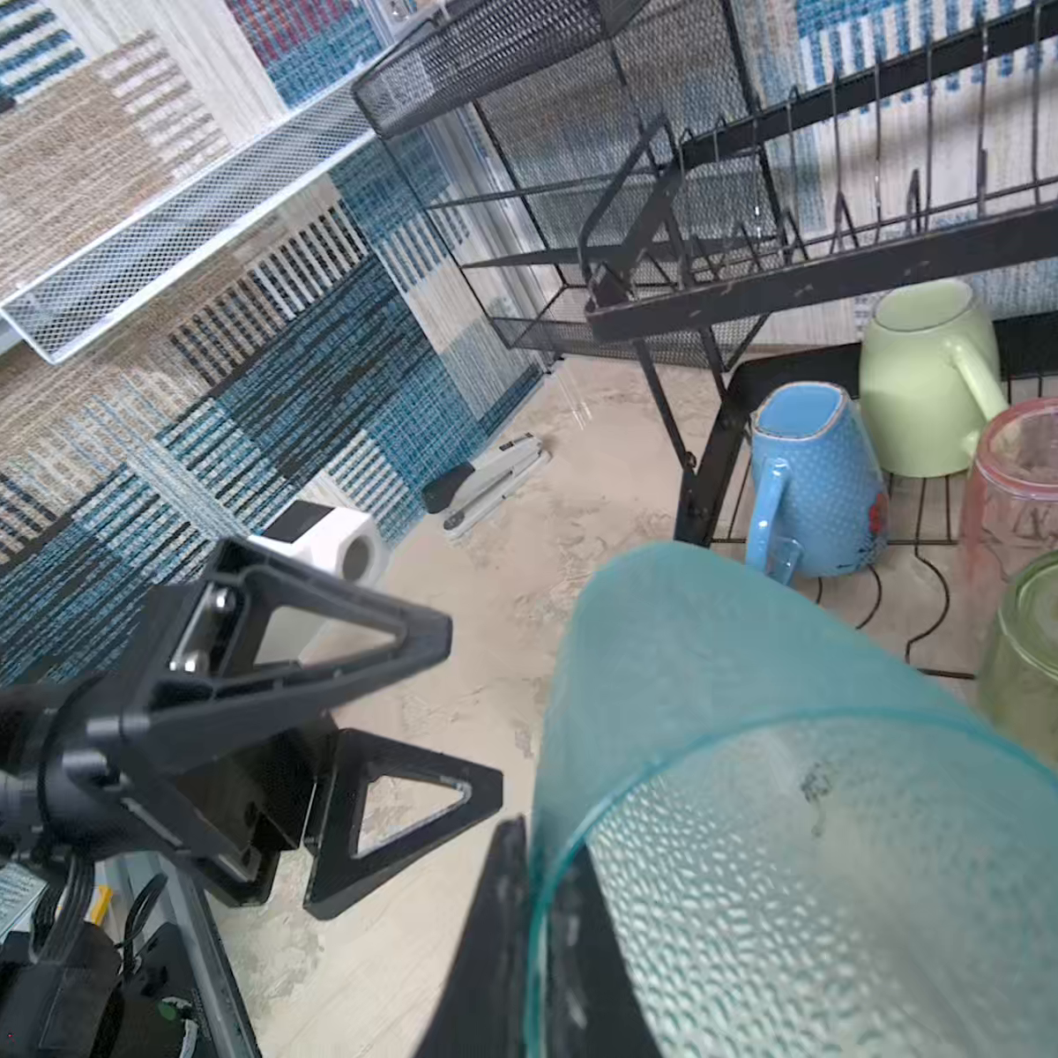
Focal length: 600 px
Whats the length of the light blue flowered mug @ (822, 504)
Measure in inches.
4.6 inches

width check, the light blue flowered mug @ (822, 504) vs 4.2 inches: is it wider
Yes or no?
No

